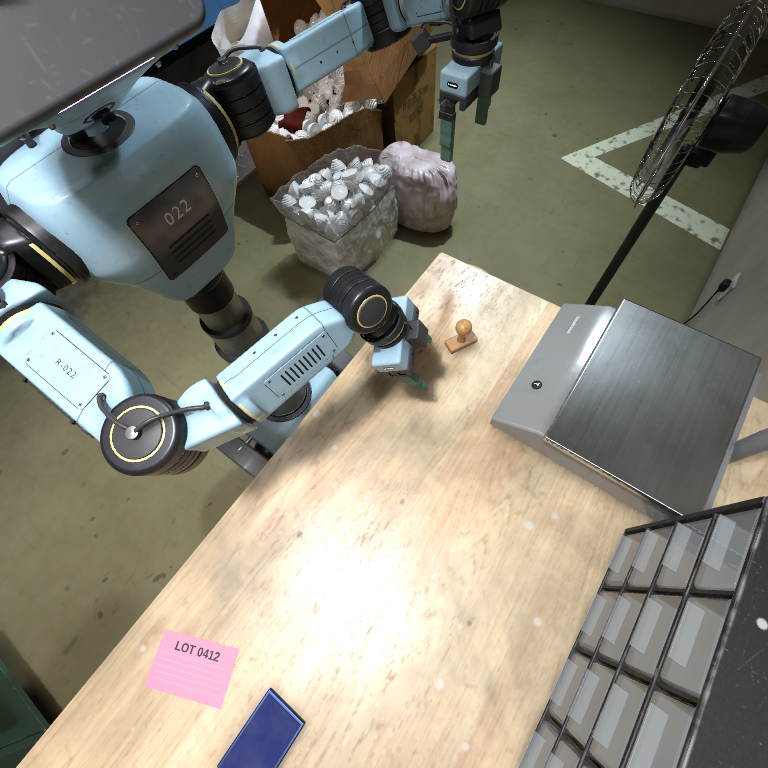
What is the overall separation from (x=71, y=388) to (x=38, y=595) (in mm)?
1585

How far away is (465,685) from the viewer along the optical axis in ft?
1.908

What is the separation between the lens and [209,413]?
0.471 m

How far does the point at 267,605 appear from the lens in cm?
64.5

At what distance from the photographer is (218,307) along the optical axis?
861 mm

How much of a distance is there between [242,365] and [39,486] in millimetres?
1812

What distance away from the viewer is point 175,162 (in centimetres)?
57.9

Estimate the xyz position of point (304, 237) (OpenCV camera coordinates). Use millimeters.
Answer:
(-373, -687, 1888)

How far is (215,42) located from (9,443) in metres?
2.308

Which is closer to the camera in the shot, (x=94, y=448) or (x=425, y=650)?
(x=425, y=650)

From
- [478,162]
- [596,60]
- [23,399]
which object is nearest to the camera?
[23,399]

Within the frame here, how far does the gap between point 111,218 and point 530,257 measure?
1897 millimetres

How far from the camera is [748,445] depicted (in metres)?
0.590

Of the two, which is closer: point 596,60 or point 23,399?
point 23,399

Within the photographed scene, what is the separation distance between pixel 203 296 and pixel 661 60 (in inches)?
137.29

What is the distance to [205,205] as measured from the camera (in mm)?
645

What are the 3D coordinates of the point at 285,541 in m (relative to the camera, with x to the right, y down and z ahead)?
(-0.168, 0.268, 0.685)

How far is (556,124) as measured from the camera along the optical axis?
2462mm

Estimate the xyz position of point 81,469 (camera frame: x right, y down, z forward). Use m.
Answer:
(-1.285, 0.363, 1.709)

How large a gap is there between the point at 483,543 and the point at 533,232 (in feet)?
6.187

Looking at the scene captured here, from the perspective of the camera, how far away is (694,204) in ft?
6.900

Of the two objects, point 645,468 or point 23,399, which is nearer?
point 645,468

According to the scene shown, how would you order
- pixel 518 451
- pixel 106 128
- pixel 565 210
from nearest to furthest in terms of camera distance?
pixel 106 128
pixel 518 451
pixel 565 210
